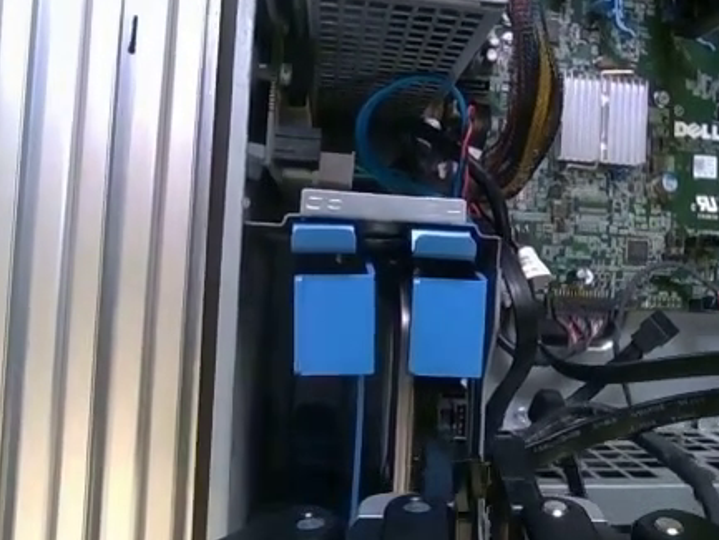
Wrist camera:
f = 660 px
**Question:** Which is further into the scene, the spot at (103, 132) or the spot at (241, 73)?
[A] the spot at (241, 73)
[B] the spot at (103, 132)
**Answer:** B

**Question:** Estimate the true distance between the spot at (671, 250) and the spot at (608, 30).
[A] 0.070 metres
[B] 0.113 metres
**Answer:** B

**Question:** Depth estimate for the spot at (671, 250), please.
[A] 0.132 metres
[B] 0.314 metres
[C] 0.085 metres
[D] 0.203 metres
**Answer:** B

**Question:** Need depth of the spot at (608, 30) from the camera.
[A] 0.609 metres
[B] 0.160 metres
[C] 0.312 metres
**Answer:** C

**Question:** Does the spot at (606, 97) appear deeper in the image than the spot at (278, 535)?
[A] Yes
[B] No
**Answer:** A

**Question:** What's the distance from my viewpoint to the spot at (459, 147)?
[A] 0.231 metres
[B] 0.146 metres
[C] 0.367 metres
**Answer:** A

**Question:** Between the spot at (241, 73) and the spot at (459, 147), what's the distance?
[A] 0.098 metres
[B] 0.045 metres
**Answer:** A

